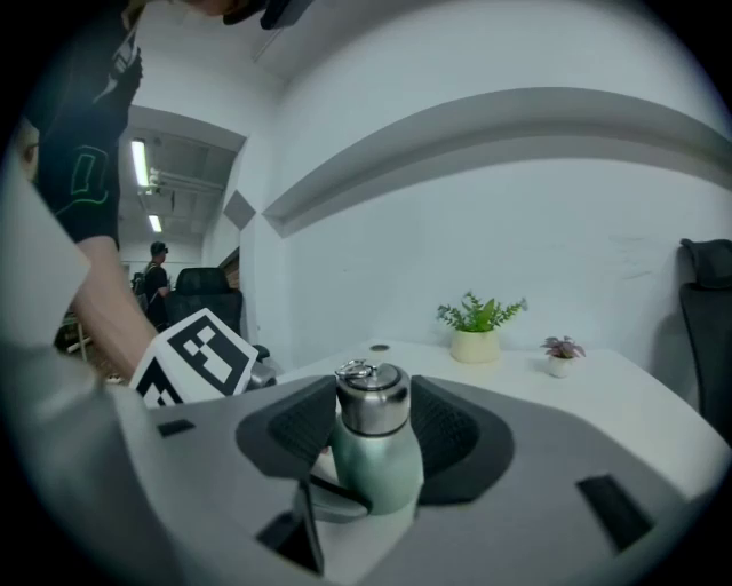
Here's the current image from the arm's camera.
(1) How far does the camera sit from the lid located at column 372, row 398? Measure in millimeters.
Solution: 101 mm
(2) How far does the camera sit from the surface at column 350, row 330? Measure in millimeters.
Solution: 767 mm
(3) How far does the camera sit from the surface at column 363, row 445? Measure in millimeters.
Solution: 102 mm
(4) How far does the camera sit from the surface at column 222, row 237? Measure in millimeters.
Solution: 1904 mm
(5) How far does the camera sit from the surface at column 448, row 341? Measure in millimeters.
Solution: 526 mm
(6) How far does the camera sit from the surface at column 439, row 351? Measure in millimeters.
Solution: 483 mm
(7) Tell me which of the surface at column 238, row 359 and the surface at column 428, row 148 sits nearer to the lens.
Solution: the surface at column 238, row 359
